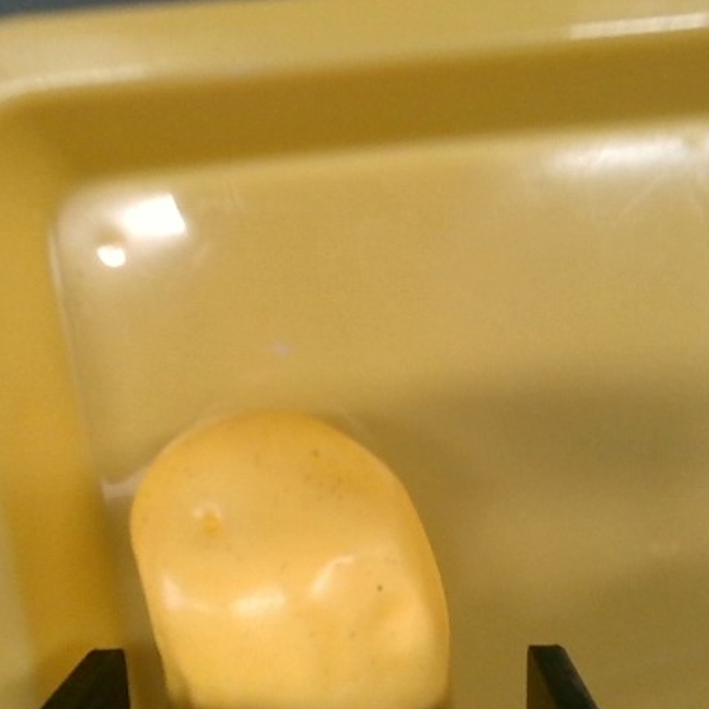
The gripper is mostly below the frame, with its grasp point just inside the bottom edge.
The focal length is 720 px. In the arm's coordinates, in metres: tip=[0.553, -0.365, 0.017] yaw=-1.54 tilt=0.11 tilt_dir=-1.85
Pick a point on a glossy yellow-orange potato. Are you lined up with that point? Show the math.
Glossy yellow-orange potato: pixel (292, 589)
Spot straight below the gripper: (330, 697)
Offset right in the picture ≈ -0.007 m
Offset up in the picture ≈ 0.036 m
Picture right, in the arm's axes = (cos(yaw), sin(yaw)) = (cos(-1.54), sin(-1.54)) = (0.031, -1.000)
Picture up, in the arm's axes = (-sin(yaw), cos(yaw)) = (1.000, 0.031)
Move = offset right * picture right + offset up * picture up = -0.007 * (0.031, -1.000) + 0.036 * (1.000, 0.031) = (0.036, 0.008) m
Goal = tip + move = (0.553, -0.365) + (0.036, 0.008) = (0.589, -0.357) m
Distance to move = sqrt(0.036^2 + 0.008^2) = 0.037 m
Lined up (within 0.02 m)? 0.037 >= 0.02, so no
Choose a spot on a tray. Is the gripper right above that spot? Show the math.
Tray: pixel (602, 245)
Spot straight below the gripper: (330, 697)
Offset right in the picture ≈ 0.072 m
Offset up in the picture ≈ 0.103 m
Picture right, in the arm's axes = (cos(yaw), sin(yaw)) = (cos(-1.54), sin(-1.54)) = (0.031, -1.000)
Picture up, in the arm's axes = (-sin(yaw), cos(yaw)) = (1.000, 0.031)
Move = offset right * picture right + offset up * picture up = 0.072 * (0.031, -1.000) + 0.103 * (1.000, 0.031) = (0.105, -0.069) m
Goal = tip + move = (0.553, -0.365) + (0.105, -0.069) = (0.658, -0.434) m
Distance to move = sqrt(0.105^2 + (-0.069)^2) = 0.126 m
Lined up (within 0.02 m)? 0.126 >= 0.02, so no
